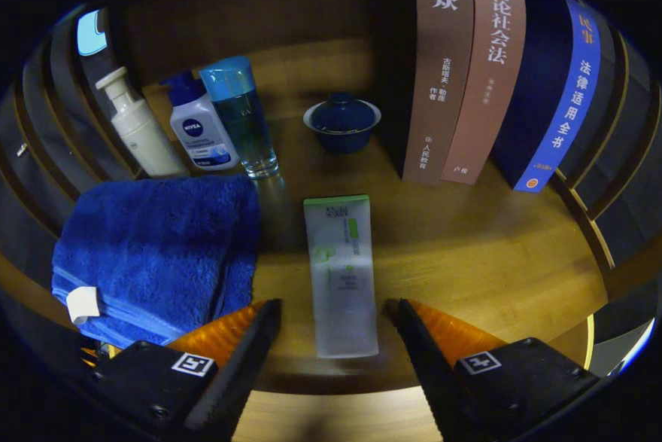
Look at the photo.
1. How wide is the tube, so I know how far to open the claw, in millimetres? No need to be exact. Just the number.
44
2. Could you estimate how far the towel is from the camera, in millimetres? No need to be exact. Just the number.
118
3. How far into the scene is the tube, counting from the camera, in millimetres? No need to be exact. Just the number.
166
